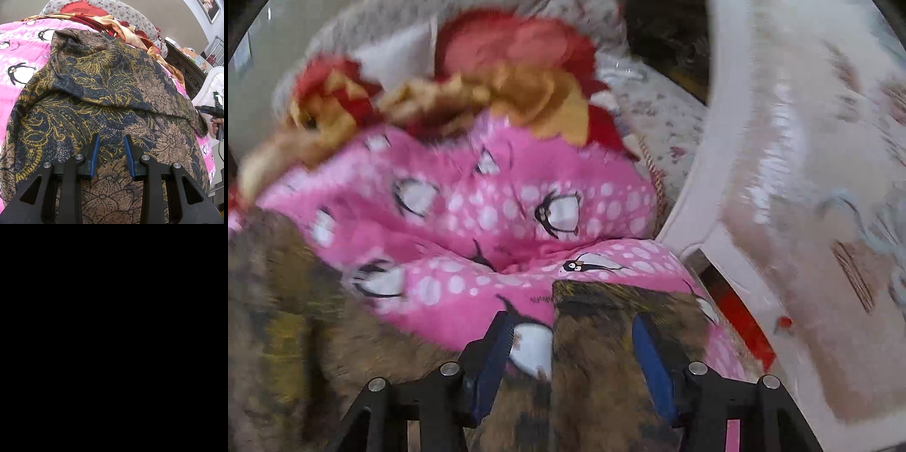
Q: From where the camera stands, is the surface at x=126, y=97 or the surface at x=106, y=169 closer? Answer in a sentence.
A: Between the surface at x=126, y=97 and the surface at x=106, y=169, the one more in the foreground is the surface at x=106, y=169.
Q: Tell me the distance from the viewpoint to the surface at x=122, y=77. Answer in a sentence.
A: The distance from the camera to the surface at x=122, y=77 is 0.201 m.
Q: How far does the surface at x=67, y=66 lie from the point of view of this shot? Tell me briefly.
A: The depth of the surface at x=67, y=66 is 0.156 m.
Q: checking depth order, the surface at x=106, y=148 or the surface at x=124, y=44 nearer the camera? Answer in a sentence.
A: Comparing the surface at x=106, y=148 with the surface at x=124, y=44, the nearer to the camera is the surface at x=106, y=148.
